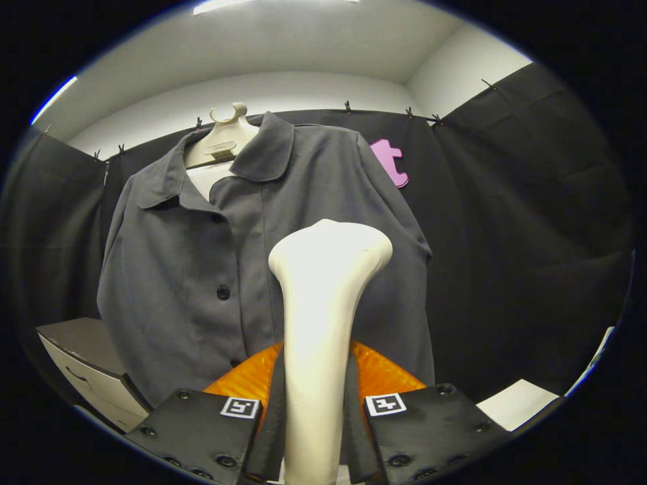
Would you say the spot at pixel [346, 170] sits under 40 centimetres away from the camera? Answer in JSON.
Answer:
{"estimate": true}
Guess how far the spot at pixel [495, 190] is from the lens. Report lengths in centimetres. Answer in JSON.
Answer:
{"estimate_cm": 77.8}
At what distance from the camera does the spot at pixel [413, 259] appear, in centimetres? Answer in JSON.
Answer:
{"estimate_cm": 24.5}
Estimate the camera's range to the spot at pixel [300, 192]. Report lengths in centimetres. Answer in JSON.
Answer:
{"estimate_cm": 25.5}
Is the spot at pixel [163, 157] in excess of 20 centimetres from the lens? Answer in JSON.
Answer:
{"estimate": true}
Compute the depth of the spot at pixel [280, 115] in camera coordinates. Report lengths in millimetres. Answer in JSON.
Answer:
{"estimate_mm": 982}
